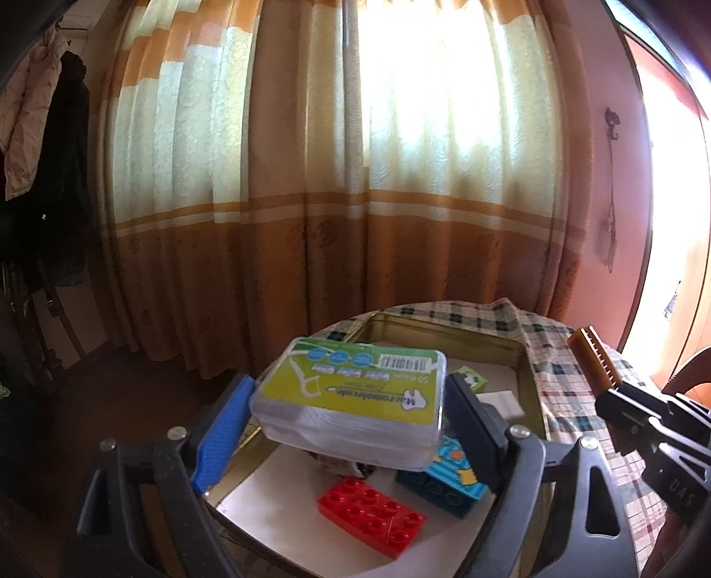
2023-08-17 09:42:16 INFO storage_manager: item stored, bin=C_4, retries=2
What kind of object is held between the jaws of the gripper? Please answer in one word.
Box
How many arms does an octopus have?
An octopus has eight arms.
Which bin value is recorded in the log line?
The recorded bin value is C_4.
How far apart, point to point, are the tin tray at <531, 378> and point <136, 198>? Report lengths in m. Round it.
1.32
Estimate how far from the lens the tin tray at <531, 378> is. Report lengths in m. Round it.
0.22
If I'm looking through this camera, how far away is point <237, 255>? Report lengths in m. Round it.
0.79
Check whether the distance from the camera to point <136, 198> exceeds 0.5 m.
yes
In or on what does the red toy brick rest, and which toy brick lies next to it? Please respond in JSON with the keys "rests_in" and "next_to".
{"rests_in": "tray", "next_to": "blue toy brick"}
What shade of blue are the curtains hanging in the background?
The curtains are not blue; they are cream and orange-brown.
